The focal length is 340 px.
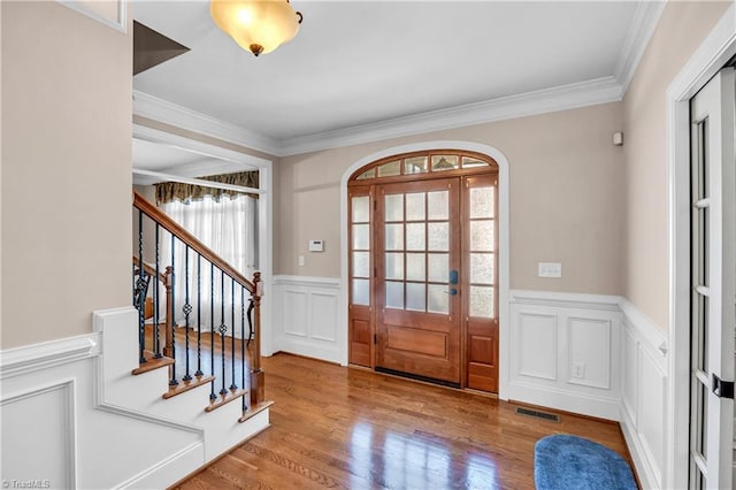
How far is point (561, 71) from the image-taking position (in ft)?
8.54

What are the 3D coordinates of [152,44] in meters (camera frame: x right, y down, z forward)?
(-1.41, -1.32, 2.24)

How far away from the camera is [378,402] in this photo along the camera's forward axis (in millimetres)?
3104

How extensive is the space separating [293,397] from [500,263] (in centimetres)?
228

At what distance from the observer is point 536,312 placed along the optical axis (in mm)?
3020

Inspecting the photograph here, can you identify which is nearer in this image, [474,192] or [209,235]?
[474,192]

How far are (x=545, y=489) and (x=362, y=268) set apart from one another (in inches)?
99.2

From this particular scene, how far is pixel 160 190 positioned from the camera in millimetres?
6020

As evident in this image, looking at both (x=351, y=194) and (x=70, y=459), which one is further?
(x=351, y=194)

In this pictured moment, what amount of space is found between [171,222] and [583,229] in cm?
307

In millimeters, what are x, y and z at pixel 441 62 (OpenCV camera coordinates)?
(525, -1311, 2459)

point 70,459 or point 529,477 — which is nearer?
point 70,459

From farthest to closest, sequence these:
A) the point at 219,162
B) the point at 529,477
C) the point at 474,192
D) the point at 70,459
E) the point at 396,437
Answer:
1. the point at 219,162
2. the point at 474,192
3. the point at 396,437
4. the point at 529,477
5. the point at 70,459

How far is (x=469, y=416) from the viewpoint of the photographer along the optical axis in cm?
282

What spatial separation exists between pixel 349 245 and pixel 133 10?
2.69m

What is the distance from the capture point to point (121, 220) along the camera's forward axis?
69.6 inches

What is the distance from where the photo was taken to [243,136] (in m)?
3.96

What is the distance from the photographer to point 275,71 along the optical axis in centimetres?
260

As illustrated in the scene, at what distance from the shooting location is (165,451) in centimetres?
199

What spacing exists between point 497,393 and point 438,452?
1113 millimetres

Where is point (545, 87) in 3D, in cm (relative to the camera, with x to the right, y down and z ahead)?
(149, -132, 287)

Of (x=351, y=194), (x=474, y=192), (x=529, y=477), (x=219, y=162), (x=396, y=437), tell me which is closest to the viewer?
(x=529, y=477)

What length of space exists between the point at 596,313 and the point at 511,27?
88.6 inches
